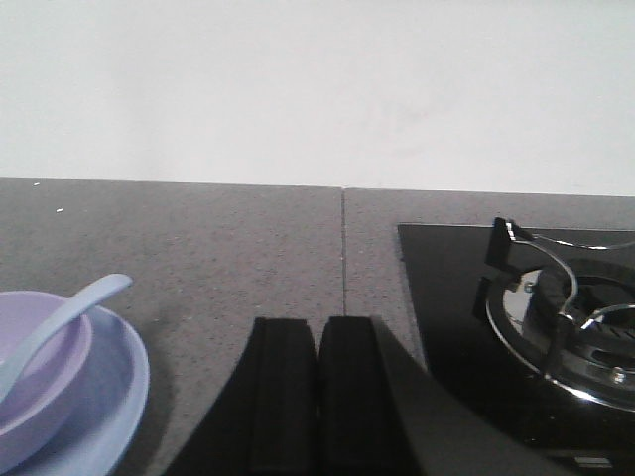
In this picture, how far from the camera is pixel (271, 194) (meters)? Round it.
0.63 m
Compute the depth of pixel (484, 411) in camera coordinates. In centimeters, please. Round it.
33 cm
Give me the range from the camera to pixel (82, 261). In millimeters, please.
489 mm
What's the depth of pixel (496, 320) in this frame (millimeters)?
406 mm
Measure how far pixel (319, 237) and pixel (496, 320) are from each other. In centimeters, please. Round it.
21 cm
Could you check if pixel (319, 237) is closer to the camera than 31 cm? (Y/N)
N
